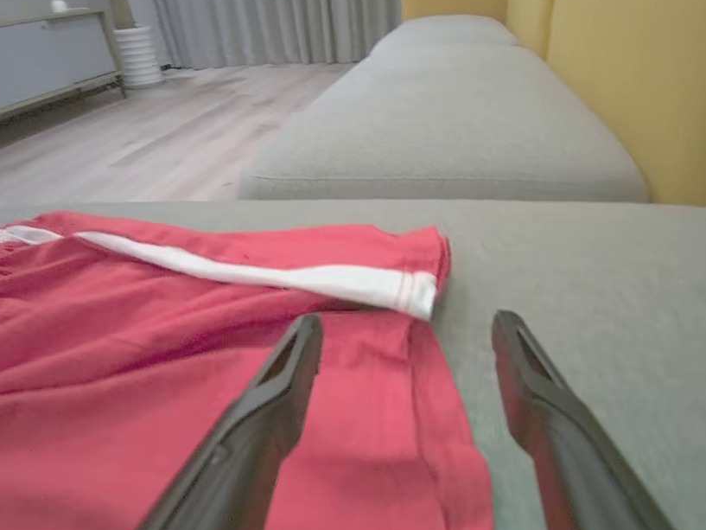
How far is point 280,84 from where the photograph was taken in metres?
2.897

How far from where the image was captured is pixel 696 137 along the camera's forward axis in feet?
1.498

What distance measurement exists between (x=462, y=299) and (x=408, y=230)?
0.097m

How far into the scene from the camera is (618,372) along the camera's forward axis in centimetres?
19.1

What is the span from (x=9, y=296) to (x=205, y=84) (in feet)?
10.346

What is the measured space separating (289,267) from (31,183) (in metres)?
1.861

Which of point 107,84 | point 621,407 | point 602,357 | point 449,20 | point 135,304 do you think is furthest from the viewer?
point 107,84

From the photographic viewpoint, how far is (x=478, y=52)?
115.9 centimetres

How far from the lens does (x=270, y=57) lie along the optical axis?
3.570 metres

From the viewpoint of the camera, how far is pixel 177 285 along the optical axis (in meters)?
0.247

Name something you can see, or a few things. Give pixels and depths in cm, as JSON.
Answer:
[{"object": "shorts", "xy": [65, 396], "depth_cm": 19.1}]

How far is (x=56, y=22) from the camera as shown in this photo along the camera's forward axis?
7.723 ft

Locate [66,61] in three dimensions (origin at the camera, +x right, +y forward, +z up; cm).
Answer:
(-150.1, 244.0, 106.5)

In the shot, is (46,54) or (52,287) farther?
(46,54)

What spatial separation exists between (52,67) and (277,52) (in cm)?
165.3

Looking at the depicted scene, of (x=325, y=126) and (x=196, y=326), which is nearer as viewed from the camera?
(x=196, y=326)

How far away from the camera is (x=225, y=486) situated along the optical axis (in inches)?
2.61

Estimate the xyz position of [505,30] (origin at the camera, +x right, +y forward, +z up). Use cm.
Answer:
(61.7, 170.9, 94.5)
